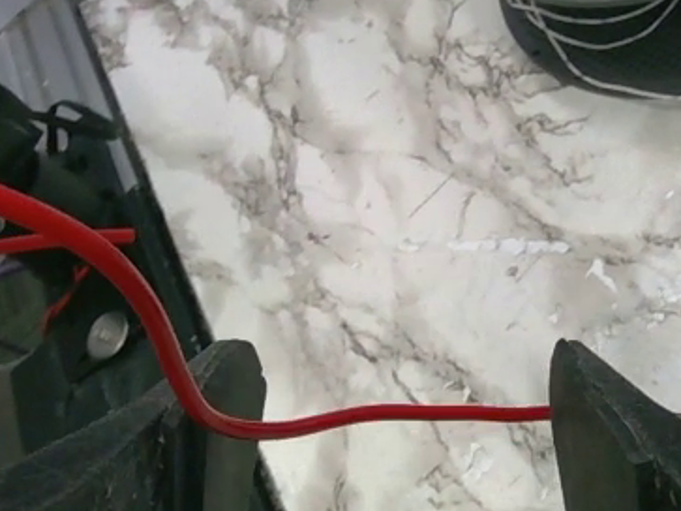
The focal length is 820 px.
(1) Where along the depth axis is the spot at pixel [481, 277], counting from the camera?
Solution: Looks like 0.366 m.
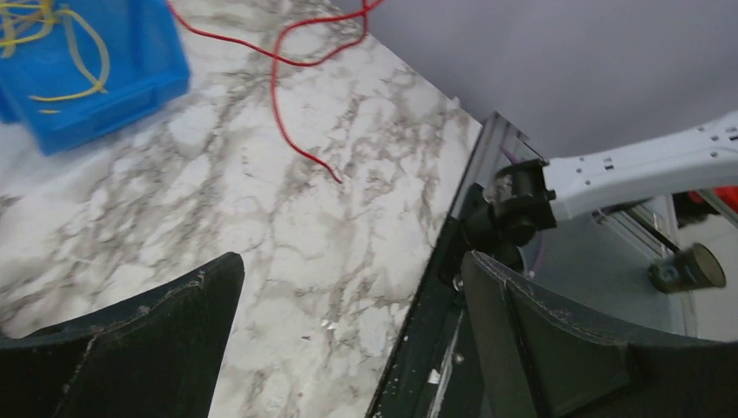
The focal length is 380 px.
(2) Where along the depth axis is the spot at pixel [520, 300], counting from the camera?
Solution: Looks like 0.095 m.
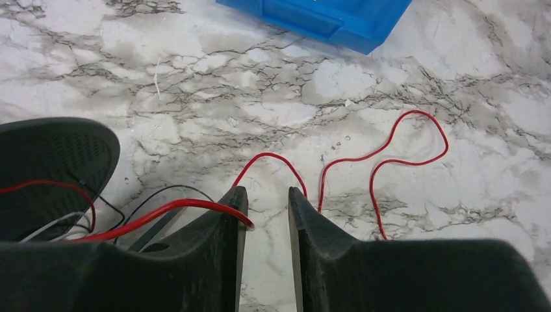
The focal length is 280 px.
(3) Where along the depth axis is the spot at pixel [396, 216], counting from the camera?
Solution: Looks like 0.309 m.
